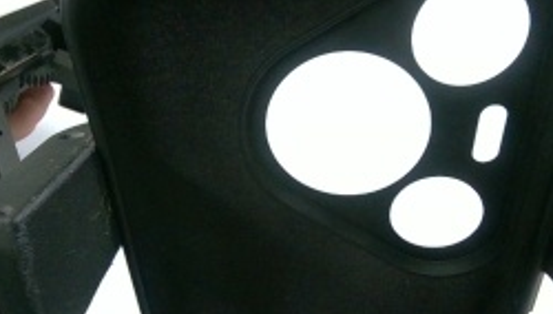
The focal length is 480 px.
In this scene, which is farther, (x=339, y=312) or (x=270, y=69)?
(x=339, y=312)

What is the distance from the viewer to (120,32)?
73 millimetres

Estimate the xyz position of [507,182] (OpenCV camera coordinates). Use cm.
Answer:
(4.0, 0.4, 8.2)

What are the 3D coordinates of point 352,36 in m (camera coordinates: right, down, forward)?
(0.012, -0.018, 0.072)

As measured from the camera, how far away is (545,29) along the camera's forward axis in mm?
70

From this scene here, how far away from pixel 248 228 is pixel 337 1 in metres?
0.043

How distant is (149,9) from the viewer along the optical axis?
0.071 metres

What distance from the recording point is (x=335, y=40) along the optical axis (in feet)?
0.238

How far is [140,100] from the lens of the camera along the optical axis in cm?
7.8

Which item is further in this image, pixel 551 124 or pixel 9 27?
pixel 9 27

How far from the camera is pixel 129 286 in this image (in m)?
0.301

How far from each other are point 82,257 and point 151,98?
0.029m

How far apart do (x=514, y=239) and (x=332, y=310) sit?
0.036 metres

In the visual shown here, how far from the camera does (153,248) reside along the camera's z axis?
0.091m

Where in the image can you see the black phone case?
(346,164)

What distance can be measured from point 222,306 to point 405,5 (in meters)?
0.065

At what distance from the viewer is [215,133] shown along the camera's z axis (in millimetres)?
80
